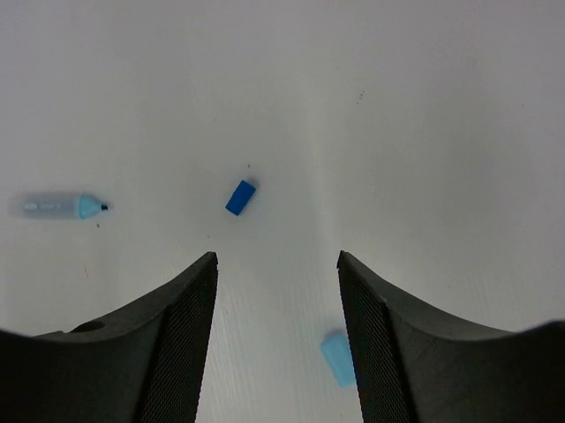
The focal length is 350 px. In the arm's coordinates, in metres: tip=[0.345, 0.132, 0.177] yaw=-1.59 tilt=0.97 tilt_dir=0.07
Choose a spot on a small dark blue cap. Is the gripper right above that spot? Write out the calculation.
Small dark blue cap: at (240, 198)
Where the gripper would land: (300, 252)
Error right in the image ≈ -0.053 m
Error up in the image ≈ 0.049 m
Image right, in the arm's axes = (cos(yaw), sin(yaw)) = (cos(-1.59), sin(-1.59)) = (-0.019, -1.000)
Image up, in the arm's axes = (-sin(yaw), cos(yaw)) = (1.000, -0.019)
Move = error right × image right + error up × image up = -0.053 × (-0.019, -1.000) + 0.049 × (1.000, -0.019) = (0.050, 0.052) m
Target = tip + move = (0.345, 0.132) + (0.050, 0.052) = (0.395, 0.184) m
Length of the move = √(0.050² + 0.052²) = 0.072 m
Lined up (within 0.02 m)? 0.072 ≥ 0.02, so no
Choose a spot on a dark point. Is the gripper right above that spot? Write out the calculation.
Dark point: at (104, 207)
Where the gripper would land: (300, 252)
Error right in the image ≈ -0.188 m
Error up in the image ≈ 0.043 m
Image right, in the arm's axes = (cos(yaw), sin(yaw)) = (cos(-1.59), sin(-1.59)) = (-0.019, -1.000)
Image up, in the arm's axes = (-sin(yaw), cos(yaw)) = (1.000, -0.019)
Move = error right × image right + error up × image up = -0.188 × (-0.019, -1.000) + 0.043 × (1.000, -0.019) = (0.047, 0.187) m
Target = tip + move = (0.345, 0.132) + (0.047, 0.187) = (0.392, 0.319) m
Length of the move = √(0.047² + 0.187²) = 0.193 m
Lined up (within 0.02 m)? 0.193 ≥ 0.02, so no
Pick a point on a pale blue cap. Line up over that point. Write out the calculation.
Pale blue cap: at (337, 359)
Where the gripper would land: (300, 252)
Error right in the image ≈ 0.032 m
Error up in the image ≈ -0.090 m
Image right, in the arm's axes = (cos(yaw), sin(yaw)) = (cos(-1.59), sin(-1.59)) = (-0.019, -1.000)
Image up, in the arm's axes = (-sin(yaw), cos(yaw)) = (1.000, -0.019)
Move = error right × image right + error up × image up = 0.032 × (-0.019, -1.000) + (-0.090) × (1.000, -0.019) = (-0.091, -0.030) m
Target = tip + move = (0.345, 0.132) + (-0.091, -0.030) = (0.254, 0.102) m
Length of the move = √((-0.091)² + (-0.030)²) = 0.096 m
Lined up to begin with (within 0.02 m)? 0.096 ≥ 0.02, so no
